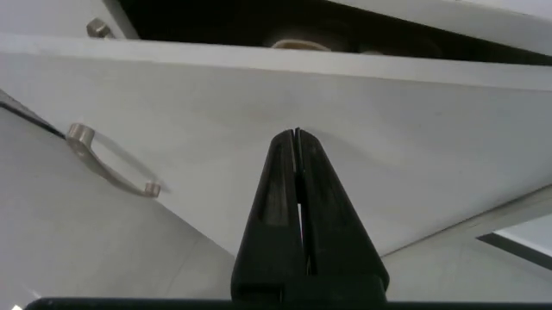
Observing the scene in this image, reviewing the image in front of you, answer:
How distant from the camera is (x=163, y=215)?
91.7cm

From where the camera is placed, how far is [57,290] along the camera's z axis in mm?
868

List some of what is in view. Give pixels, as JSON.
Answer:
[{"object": "door handle", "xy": [101, 168]}]

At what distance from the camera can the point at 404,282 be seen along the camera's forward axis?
777mm
